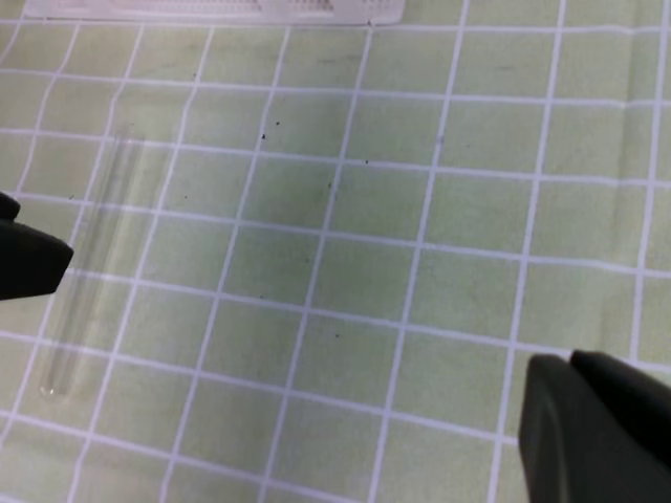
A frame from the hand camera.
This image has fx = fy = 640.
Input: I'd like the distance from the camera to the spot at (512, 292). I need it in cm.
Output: 28.0 cm
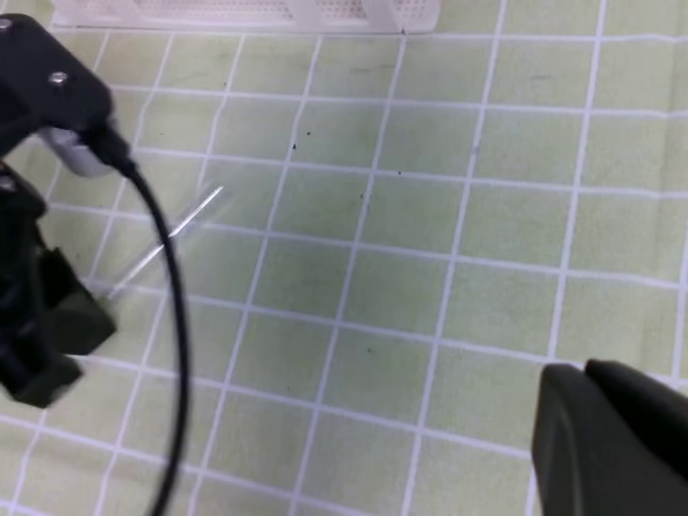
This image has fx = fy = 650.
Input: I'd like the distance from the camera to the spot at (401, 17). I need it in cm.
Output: 33.8 cm
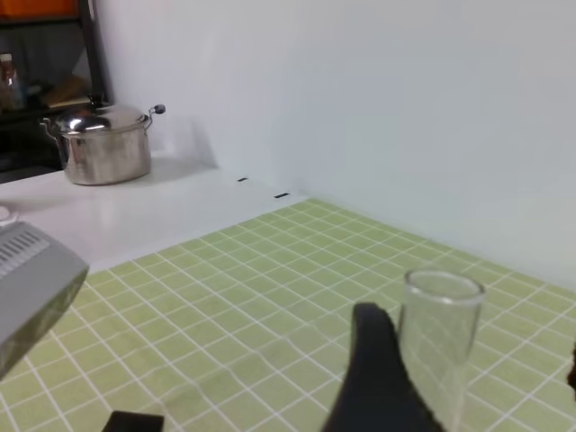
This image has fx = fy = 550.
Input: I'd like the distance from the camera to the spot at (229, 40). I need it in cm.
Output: 114.8 cm
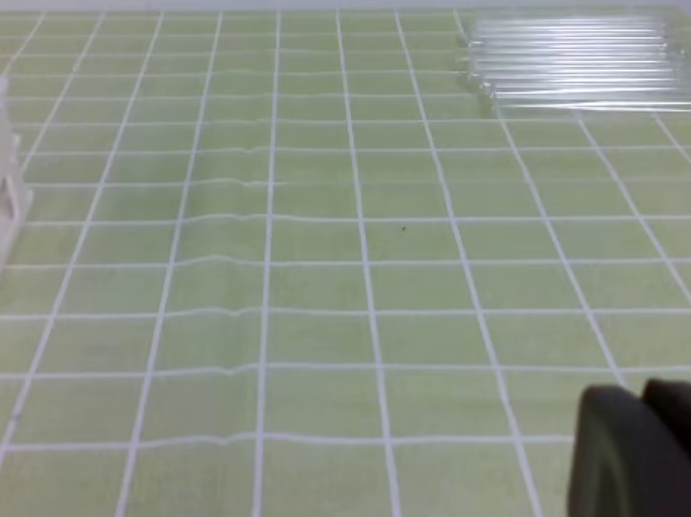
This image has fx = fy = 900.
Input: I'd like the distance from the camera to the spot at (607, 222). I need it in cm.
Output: 46.3 cm
